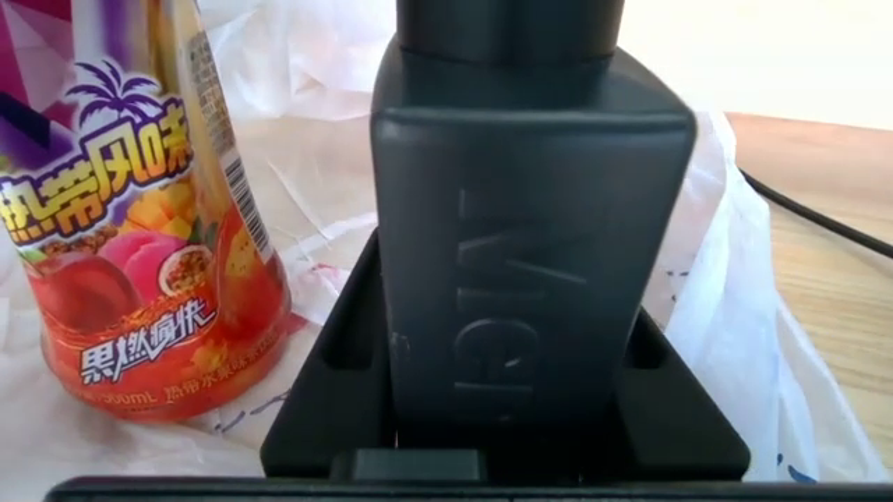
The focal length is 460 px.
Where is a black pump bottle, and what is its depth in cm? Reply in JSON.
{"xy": [535, 131], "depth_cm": 5.0}
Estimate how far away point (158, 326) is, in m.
0.116
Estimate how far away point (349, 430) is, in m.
0.071
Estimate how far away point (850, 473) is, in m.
0.121
